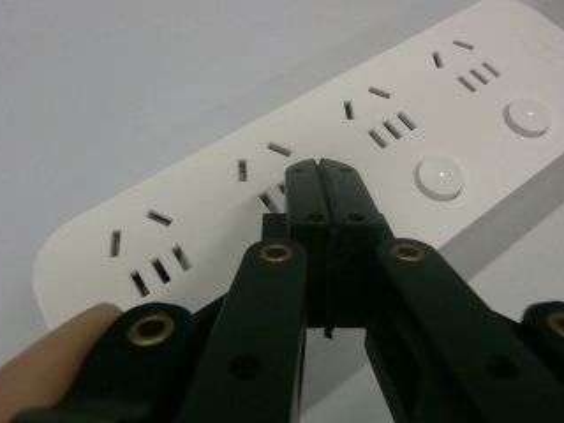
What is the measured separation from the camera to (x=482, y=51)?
143 millimetres

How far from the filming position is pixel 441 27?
149 millimetres

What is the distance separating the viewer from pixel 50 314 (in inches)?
3.95

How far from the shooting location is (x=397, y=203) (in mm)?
116

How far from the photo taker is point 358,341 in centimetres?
12.8

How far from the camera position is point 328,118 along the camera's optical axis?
12.9 cm

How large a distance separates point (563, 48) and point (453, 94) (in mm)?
52

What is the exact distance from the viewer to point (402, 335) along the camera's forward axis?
0.216 feet

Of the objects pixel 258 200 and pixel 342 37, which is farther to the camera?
pixel 342 37

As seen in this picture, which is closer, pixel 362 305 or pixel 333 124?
pixel 362 305

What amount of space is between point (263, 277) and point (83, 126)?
0.135 metres

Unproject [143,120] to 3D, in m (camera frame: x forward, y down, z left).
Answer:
(0.167, -0.039, 0.060)

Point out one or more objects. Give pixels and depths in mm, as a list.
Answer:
- long white power strip (395, 166): 121 mm

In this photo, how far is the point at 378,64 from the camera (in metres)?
0.140

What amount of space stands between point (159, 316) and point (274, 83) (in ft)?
0.445

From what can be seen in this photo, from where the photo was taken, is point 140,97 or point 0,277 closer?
point 0,277

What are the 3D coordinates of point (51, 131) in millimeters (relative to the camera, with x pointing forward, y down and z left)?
(165, -34, 98)

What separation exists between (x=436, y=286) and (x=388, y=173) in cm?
5.9
